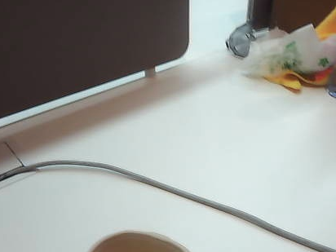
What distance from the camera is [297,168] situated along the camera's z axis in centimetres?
52.5

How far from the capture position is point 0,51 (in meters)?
0.566

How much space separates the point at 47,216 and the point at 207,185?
210mm

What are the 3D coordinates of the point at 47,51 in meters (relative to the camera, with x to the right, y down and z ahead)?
(-0.188, -0.116, 0.610)

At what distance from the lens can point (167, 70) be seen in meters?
0.802

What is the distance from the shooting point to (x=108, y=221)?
1.507 feet

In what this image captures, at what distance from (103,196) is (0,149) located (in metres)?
0.202

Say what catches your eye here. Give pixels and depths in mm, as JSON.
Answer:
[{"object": "box", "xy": [177, 251], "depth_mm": 364}]

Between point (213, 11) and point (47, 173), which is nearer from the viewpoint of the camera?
point (47, 173)

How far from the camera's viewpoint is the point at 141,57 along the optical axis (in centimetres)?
73.4

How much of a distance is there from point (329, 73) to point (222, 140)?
280 mm

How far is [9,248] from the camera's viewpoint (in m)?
0.432

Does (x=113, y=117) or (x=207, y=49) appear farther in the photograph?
(x=207, y=49)

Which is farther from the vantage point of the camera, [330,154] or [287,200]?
[330,154]

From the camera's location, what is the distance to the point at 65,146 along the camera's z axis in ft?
1.938

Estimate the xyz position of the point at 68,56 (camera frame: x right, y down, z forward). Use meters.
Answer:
(-0.164, -0.113, 0.636)

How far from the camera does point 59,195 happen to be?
0.502 m

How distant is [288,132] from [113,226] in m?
0.324
